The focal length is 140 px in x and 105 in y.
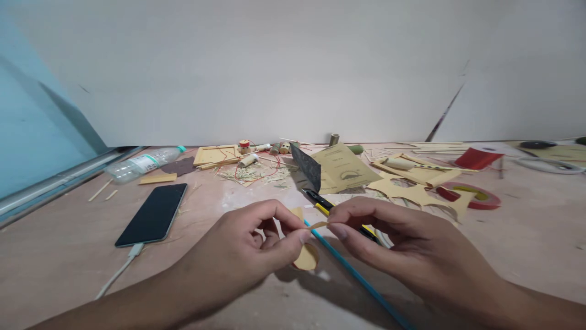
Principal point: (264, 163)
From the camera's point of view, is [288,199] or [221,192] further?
[221,192]

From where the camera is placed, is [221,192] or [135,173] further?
[135,173]

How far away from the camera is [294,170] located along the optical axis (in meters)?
0.40

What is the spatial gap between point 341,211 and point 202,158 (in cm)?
43.1

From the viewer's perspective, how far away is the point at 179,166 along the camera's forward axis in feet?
1.49

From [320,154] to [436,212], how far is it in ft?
0.90

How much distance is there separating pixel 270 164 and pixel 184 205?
0.26 m

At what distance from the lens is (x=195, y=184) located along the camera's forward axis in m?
0.37

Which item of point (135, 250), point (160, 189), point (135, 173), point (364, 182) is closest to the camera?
point (135, 250)

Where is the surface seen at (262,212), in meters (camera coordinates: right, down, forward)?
(-0.002, 0.063, 0.139)

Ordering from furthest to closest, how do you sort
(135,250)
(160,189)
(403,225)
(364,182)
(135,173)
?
(135,173) → (160,189) → (364,182) → (135,250) → (403,225)

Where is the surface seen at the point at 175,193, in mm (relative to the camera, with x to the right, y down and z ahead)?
(-200, 89, 327)

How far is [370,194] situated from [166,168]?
1.810ft

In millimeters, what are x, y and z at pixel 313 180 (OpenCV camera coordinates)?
(111, 52, 325)

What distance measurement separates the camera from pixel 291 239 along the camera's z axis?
132 millimetres

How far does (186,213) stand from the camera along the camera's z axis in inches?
11.20

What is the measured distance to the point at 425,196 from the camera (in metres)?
0.29

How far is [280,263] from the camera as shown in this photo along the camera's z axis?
0.12 meters

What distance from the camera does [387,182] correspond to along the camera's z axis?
33.3 cm

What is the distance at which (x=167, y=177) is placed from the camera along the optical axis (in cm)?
40.1

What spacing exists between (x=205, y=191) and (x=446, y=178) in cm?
55.6

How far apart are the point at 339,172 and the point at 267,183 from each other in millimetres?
179

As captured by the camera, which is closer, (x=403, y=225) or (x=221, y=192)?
(x=403, y=225)
